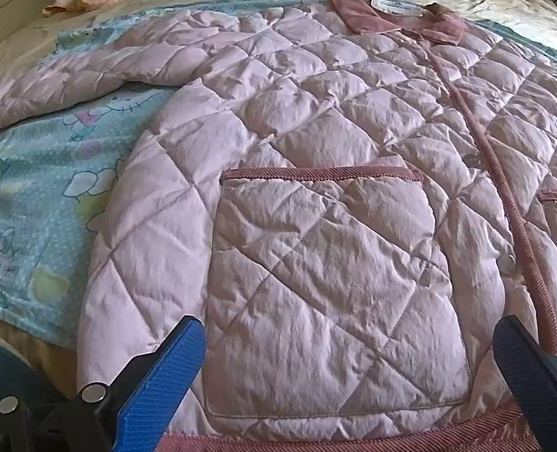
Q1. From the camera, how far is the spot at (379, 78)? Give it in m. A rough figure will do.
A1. About 0.34 meters

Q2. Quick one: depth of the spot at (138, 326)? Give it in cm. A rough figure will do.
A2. About 18 centimeters

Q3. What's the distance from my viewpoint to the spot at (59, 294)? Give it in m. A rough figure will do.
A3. About 0.22 meters

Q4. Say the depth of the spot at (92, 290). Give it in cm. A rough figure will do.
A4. About 19 centimeters

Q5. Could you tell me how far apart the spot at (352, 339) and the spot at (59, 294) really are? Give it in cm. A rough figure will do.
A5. About 21 centimeters

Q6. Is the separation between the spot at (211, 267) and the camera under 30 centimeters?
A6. Yes

